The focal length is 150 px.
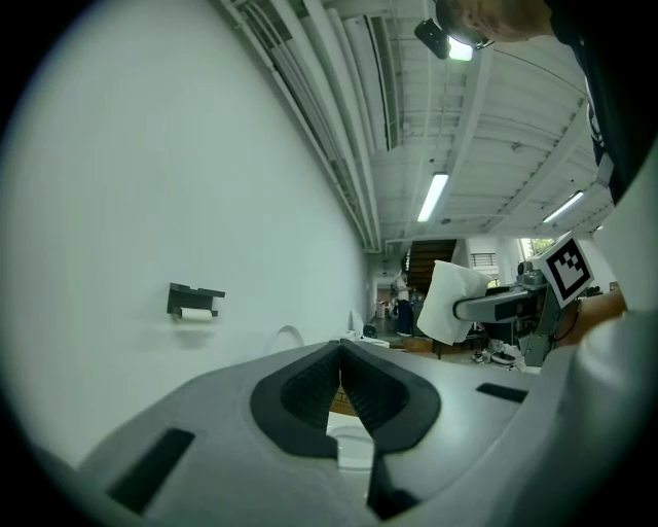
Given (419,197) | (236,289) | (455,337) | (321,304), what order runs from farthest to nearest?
(419,197) → (321,304) → (236,289) → (455,337)

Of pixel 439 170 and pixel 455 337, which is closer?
pixel 455 337

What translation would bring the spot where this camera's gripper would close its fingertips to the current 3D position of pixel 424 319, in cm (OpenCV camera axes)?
(12.8, 3.1, 9.4)

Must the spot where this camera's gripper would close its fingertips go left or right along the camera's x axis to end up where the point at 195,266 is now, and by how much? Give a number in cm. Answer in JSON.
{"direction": "left", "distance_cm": 50.8}

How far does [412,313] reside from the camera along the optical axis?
11.080ft

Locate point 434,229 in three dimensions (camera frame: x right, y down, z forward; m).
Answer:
(2.514, -0.846, 3.384)

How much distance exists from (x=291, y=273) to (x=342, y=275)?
4.370 feet

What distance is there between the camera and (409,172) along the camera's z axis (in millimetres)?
1992

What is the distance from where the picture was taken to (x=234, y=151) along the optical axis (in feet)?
1.921

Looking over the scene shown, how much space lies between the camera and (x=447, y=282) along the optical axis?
17.8 cm

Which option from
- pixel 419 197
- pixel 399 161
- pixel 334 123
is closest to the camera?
pixel 334 123

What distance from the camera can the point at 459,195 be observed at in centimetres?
218.8

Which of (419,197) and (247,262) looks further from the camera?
(419,197)

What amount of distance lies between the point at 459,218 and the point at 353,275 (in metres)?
2.682

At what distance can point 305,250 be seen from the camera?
129.3cm

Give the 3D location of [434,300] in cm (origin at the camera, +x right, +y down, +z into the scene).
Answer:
(14.4, 5.2, 19.4)

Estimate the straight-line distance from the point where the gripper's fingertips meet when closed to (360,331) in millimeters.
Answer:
2757

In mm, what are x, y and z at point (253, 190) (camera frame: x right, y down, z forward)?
(-421, -386, 731)

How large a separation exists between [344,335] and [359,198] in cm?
187.7

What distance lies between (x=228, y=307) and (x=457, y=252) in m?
5.048

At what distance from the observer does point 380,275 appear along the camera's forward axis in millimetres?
4507

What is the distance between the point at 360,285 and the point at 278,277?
116.66 inches

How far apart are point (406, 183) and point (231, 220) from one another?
8.418 feet

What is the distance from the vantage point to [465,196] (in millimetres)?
2179

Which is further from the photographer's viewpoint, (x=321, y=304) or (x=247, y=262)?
(x=321, y=304)

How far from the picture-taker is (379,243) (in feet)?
12.799

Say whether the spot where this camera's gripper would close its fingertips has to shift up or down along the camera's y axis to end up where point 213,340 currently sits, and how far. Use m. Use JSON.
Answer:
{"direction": "down", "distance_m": 0.259}
